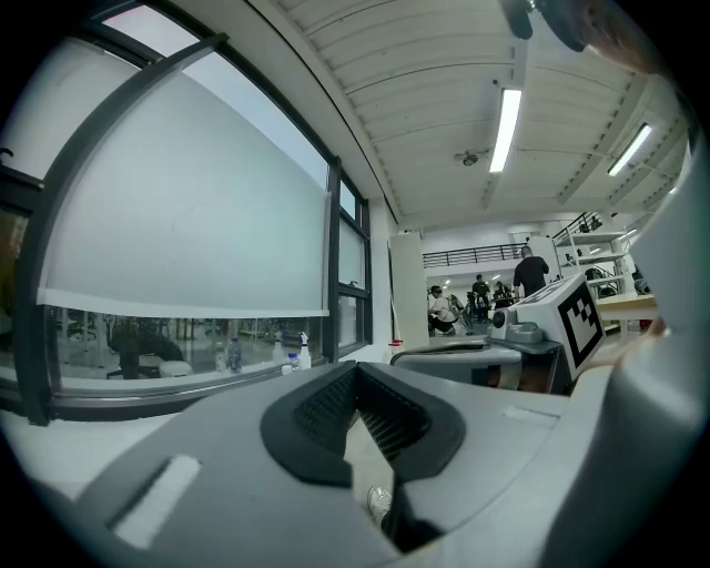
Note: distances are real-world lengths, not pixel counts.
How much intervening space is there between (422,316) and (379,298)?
588 mm

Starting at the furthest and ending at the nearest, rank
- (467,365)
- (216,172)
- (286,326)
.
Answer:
(286,326)
(216,172)
(467,365)

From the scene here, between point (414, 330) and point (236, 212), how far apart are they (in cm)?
203.8

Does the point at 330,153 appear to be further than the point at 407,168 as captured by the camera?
No

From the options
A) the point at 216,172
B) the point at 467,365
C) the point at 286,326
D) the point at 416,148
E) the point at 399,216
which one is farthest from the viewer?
the point at 399,216

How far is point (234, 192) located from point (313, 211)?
0.737 m

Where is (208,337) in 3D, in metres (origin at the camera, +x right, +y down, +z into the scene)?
(-0.694, 0.272, 0.623)

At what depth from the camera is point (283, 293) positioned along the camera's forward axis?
1.052 m

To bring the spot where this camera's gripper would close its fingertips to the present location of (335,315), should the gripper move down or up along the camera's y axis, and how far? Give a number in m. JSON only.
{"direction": "down", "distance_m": 0.239}

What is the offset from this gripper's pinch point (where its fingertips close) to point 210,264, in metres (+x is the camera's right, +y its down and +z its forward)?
(-0.673, -0.129, 0.523)

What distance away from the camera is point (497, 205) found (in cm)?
254.3

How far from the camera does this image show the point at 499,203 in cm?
248.3

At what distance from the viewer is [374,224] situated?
244.1 centimetres

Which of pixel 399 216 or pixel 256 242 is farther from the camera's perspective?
pixel 399 216

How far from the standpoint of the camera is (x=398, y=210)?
3243 mm

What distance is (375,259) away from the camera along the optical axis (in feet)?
7.633

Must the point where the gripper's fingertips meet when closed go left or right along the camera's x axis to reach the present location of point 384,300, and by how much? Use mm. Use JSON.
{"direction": "right", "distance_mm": 395}

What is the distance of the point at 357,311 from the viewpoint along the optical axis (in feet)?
7.124

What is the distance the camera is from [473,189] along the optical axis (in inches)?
96.08

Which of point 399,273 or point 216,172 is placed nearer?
point 216,172

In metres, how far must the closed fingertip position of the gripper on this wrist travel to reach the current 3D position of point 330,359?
1.348

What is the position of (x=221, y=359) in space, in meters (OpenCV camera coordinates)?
(-0.671, 0.402, 0.669)

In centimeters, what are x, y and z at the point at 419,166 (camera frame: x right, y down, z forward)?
(99.3, -171.6, 213.0)

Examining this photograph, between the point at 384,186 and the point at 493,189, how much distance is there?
1.915 m

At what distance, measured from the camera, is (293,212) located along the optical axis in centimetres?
117.2

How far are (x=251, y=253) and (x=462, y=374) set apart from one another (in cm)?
101.8

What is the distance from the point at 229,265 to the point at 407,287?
1861 mm
